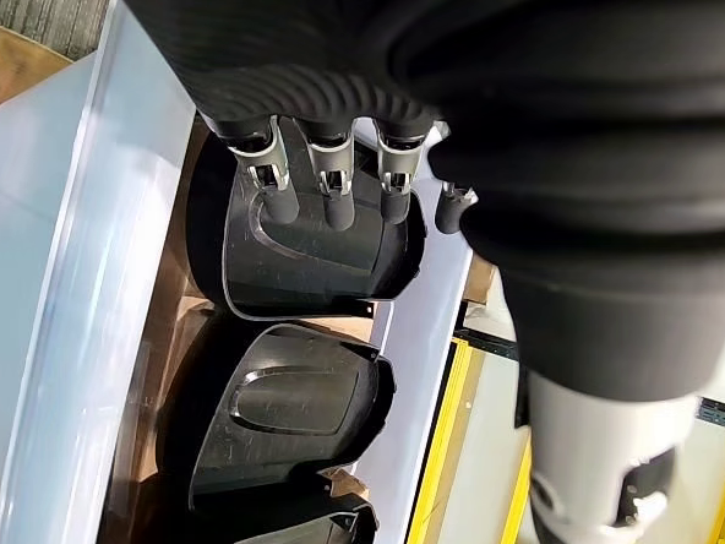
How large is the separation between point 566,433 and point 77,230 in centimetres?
14.4

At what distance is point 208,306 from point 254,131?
0.22m

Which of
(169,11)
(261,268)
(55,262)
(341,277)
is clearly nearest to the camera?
(169,11)

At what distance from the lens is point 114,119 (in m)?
0.12

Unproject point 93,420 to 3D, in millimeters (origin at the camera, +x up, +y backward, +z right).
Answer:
(-52, -129, -93)

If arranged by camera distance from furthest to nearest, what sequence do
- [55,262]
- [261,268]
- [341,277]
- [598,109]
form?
[341,277]
[261,268]
[55,262]
[598,109]

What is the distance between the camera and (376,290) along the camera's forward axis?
434 mm

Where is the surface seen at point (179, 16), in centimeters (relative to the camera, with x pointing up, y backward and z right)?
(4.3, -6.9, -3.1)

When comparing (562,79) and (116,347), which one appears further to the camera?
(116,347)

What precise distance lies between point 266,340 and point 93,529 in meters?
0.21

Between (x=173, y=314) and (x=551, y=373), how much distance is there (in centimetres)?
28.1

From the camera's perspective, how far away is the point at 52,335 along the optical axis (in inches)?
4.80

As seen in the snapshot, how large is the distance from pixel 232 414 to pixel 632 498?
1.055 feet

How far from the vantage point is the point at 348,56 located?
6.8 cm

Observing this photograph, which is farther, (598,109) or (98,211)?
(98,211)

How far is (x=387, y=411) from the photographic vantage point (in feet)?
1.59

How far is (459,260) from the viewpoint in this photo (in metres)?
0.49

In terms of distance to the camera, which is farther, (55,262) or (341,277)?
(341,277)

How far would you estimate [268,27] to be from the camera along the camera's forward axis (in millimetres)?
67

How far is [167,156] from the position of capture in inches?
5.32

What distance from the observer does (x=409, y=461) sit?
19.39 inches

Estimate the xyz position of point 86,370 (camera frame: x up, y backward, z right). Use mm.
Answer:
(-33, -125, -92)

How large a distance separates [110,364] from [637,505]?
0.15m
